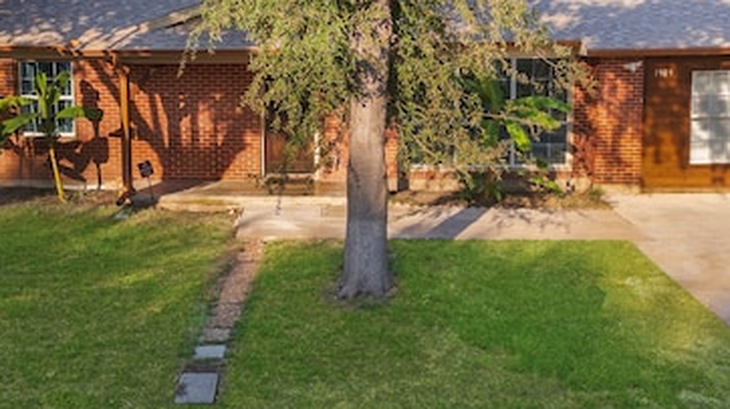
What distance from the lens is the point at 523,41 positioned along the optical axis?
32.9 ft

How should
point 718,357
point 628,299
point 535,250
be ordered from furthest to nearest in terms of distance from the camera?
point 535,250 → point 628,299 → point 718,357

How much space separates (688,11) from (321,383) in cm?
1148

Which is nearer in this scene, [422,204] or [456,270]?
[456,270]

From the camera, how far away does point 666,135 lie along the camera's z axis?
16020mm

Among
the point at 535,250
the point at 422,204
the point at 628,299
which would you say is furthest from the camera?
the point at 422,204

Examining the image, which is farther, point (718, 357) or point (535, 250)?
point (535, 250)

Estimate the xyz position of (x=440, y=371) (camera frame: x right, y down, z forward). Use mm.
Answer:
(681, 1494, 8645)

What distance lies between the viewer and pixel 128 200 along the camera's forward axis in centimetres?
1544

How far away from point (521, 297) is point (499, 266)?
1188mm

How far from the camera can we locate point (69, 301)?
10642 mm

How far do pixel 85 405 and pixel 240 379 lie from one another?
1294mm

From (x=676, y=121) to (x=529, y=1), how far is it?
3.45 meters

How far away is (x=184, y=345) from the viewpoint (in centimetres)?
930

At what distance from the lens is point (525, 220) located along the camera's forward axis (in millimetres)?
14361

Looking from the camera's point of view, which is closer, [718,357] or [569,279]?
[718,357]

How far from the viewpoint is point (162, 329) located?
9.74m

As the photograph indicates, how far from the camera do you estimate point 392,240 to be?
1310 centimetres

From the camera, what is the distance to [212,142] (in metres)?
16.9

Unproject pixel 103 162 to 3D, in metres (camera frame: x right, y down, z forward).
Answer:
(-4.57, -0.75, 17.01)

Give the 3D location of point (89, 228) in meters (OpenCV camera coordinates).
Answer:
(-3.92, 0.34, 13.92)

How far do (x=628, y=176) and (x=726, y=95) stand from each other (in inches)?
85.4

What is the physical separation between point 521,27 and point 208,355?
15.0ft
